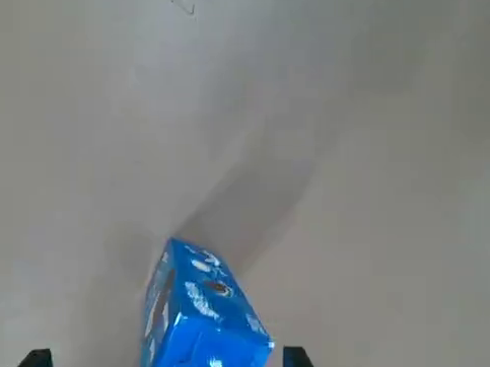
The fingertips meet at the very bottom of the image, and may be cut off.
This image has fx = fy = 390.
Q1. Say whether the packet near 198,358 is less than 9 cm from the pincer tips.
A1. Yes.

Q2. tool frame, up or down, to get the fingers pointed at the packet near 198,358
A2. Down.

